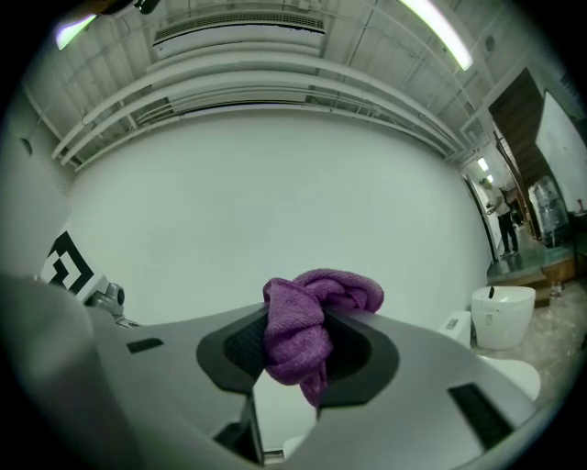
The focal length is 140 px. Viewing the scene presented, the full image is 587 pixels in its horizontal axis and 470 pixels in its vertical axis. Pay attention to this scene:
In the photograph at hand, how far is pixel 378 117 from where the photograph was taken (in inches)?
47.58

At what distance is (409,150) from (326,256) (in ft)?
6.172

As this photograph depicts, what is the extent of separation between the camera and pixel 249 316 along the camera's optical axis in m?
0.075

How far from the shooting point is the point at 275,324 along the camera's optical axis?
0.244 ft

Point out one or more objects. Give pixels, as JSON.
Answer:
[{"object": "purple microfibre cloth", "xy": [307, 324]}]

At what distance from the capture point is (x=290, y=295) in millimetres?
86

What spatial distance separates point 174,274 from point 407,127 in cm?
274.5

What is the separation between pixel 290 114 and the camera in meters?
1.065

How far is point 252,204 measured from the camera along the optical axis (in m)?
0.739

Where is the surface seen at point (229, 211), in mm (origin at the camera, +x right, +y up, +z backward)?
(-358, 124, -703)

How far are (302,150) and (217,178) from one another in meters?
0.621

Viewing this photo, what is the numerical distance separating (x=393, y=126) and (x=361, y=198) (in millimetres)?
1265

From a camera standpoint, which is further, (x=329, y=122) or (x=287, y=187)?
(x=329, y=122)

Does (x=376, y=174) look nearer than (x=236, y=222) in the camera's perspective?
No

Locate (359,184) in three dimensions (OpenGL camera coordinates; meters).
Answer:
(0.455, 0.359, -0.922)

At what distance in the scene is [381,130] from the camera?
1.314 meters

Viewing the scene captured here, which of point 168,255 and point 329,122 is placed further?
point 329,122

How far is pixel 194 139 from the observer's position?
0.814 m
